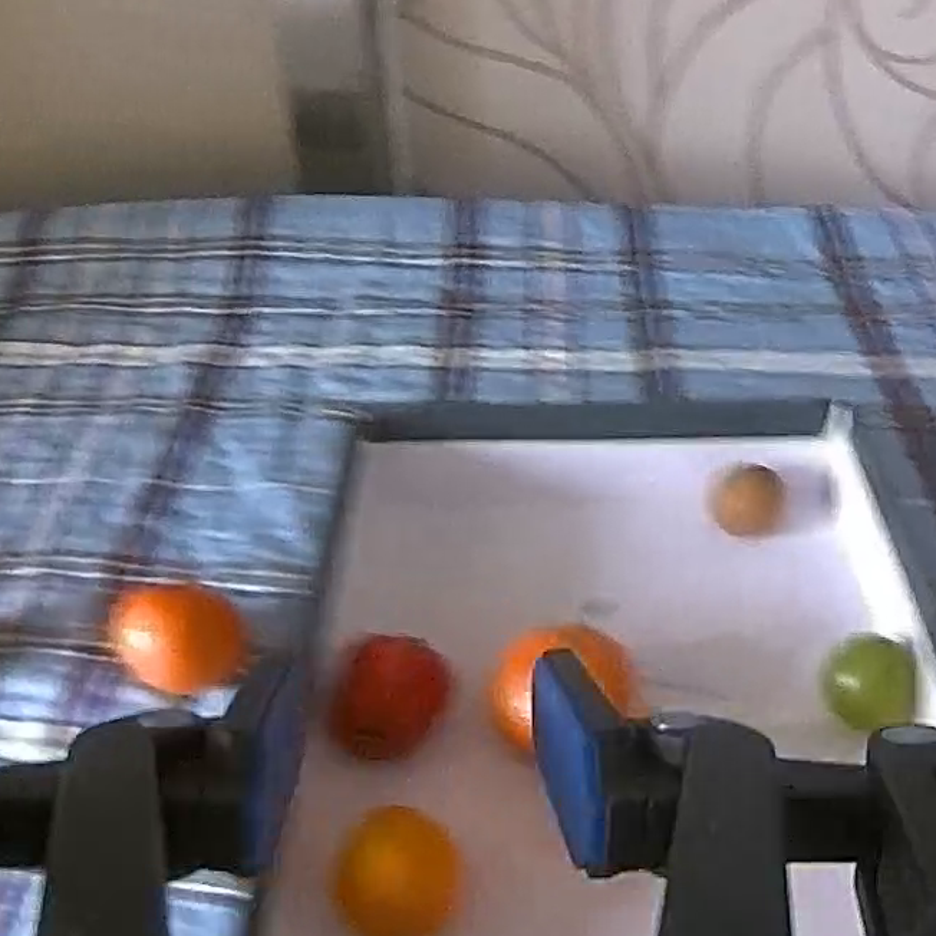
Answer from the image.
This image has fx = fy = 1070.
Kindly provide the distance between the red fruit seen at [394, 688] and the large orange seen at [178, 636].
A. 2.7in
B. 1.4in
A
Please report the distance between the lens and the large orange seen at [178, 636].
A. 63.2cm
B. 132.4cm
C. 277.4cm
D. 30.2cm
D
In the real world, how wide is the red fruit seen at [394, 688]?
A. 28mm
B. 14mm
A
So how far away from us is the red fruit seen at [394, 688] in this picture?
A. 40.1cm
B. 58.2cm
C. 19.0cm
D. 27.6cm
D
